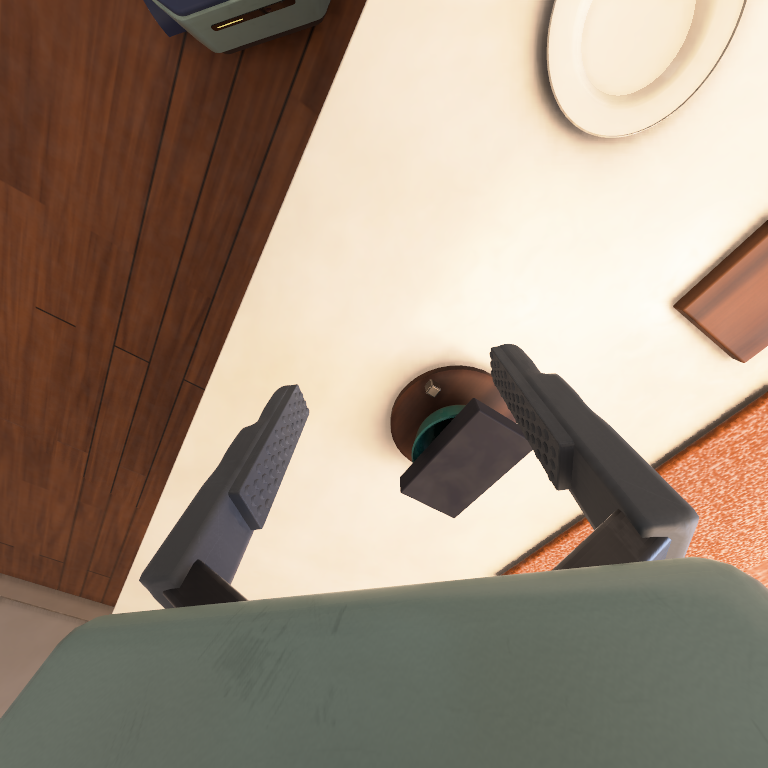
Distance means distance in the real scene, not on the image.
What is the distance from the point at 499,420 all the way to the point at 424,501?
116 mm

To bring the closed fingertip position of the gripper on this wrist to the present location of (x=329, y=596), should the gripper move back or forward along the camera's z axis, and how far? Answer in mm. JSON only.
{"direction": "back", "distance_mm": 95}

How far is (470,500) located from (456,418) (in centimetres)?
9.2

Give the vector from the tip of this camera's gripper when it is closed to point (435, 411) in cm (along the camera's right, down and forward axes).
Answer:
(4.9, 2.9, 19.0)

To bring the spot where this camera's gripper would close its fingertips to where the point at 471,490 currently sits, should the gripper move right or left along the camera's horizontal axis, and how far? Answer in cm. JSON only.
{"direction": "right", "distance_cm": 8.2}

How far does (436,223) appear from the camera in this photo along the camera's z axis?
0.894ft

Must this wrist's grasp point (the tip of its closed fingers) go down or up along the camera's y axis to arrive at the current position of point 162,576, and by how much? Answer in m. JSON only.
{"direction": "down", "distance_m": 0.041}

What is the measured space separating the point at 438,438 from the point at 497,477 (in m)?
0.068

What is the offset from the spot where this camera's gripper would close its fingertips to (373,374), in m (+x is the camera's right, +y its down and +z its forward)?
(-0.016, -0.009, 0.210)

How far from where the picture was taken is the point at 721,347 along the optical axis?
1.027ft

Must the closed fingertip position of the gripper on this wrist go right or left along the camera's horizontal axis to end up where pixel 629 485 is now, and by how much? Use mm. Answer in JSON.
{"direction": "right", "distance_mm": 42}

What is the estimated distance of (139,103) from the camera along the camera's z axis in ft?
2.726

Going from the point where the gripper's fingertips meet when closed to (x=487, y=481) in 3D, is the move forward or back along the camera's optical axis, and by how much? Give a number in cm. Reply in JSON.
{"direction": "forward", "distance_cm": 17.1}

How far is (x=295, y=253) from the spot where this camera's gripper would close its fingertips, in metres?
0.211

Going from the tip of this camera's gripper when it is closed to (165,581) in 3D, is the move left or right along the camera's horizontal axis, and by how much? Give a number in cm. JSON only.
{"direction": "left", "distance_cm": 4.9}

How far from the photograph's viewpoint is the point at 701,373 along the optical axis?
33.4cm

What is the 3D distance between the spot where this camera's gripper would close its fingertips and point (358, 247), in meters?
0.194

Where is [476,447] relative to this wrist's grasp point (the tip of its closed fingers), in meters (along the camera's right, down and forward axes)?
(0.079, 0.058, 0.151)

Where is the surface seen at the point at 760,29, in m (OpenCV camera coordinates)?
(0.253, -0.238, 0.212)

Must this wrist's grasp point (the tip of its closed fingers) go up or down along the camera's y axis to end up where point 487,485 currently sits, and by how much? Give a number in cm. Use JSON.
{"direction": "down", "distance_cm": 10.0}
